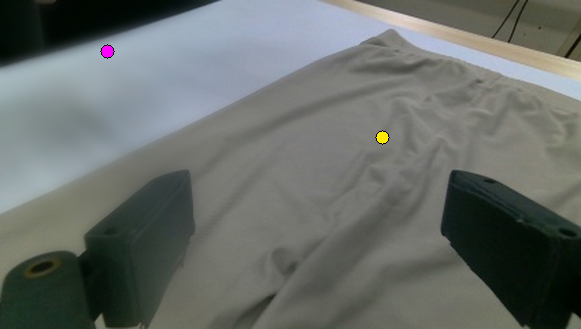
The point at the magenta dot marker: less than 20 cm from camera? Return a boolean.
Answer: False
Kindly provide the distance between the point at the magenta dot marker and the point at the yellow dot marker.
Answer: 33.0 cm.
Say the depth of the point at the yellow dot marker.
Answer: 23.5 cm.
